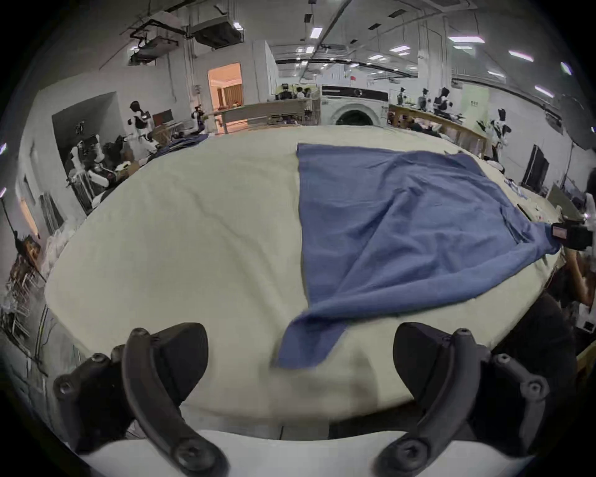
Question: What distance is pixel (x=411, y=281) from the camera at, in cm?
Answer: 15.1 centimeters, roughly.

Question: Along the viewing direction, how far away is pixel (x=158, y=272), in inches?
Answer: Around 6.7 inches.

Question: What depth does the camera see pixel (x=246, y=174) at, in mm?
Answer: 337 millimeters, roughly.

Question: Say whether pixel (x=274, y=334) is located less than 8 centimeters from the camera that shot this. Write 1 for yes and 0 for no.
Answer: 0

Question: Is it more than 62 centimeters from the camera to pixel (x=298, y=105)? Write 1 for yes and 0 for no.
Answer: 1

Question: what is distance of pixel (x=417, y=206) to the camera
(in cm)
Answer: Approximately 22.7 centimeters.

